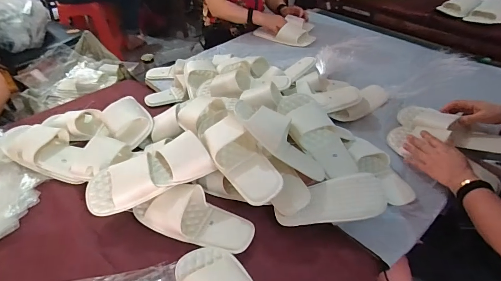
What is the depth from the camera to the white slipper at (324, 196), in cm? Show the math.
Edge pixels: (274, 214), (383, 190)
Real size across the line of sight ~ 23.8 cm
Apparent size = sqrt((383 - 274)**2 + (214 - 190)**2) = 112 px
Focal length ~ 320 px
Depth = focal length * real size / apparent size = 320 * 23.8 / 112 = 68.0 cm
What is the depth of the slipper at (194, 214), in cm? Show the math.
Edge pixels: (132, 208), (247, 248)
Real size across the line of sight ~ 25.4 cm
Apparent size = sqrt((247 - 132)**2 + (248 - 208)**2) = 122 px
Depth = focal length * real size / apparent size = 320 * 25.4 / 122 = 66.6 cm
